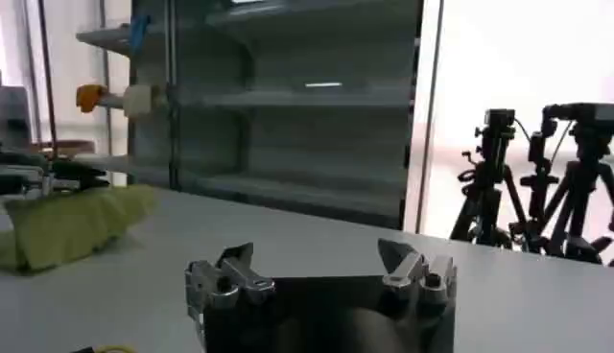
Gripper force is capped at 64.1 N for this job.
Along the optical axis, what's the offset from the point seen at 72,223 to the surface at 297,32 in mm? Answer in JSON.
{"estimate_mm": 994}
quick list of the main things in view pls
A gripper, a pale tabletop, a yellow-green cloth, a shelving unit and some black tripods.
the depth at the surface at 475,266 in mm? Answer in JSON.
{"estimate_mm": 477}
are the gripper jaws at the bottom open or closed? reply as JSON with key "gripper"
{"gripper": "open"}
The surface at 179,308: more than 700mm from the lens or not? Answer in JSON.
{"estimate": false}
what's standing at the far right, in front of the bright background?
Those are black tripods with gear mounted on top.
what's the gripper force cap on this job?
The gripper force cap is 64.1 N.
